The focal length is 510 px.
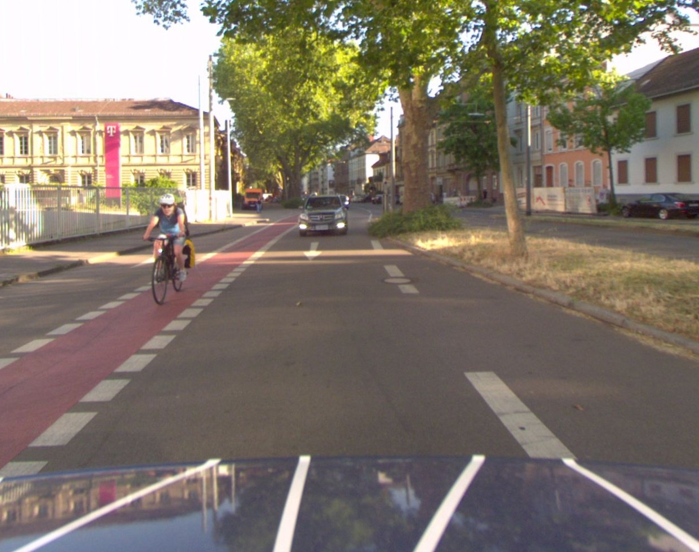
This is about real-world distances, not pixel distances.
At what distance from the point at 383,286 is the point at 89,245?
1238 centimetres

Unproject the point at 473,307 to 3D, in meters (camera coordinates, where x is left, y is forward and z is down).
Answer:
(-1.71, 7.57, 0.40)

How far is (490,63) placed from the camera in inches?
365

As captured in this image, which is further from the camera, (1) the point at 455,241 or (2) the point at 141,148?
(2) the point at 141,148

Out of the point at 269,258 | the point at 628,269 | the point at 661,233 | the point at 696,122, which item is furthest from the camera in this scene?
the point at 696,122

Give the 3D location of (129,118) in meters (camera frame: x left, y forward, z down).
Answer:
(23.31, 50.60, -16.55)

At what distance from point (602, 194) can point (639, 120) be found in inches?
445

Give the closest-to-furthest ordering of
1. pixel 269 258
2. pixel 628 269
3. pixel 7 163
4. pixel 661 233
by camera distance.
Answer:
1. pixel 628 269
2. pixel 269 258
3. pixel 661 233
4. pixel 7 163

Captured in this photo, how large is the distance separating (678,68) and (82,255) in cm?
4165

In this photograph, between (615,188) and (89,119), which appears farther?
(89,119)

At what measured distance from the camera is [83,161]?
50757mm

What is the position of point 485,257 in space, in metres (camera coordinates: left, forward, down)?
(-2.75, 10.96, -0.43)

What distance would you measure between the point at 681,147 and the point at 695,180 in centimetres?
247

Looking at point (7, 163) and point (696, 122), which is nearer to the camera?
point (696, 122)

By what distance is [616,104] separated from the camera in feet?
110

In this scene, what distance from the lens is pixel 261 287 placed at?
9.44m

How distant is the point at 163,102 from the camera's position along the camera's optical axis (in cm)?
5455

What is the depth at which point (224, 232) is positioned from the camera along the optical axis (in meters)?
25.3

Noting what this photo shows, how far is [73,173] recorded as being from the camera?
50715mm

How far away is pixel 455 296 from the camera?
27.7 ft

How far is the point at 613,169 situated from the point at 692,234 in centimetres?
1876

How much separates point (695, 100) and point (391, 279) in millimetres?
33310

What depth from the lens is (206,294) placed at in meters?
8.93
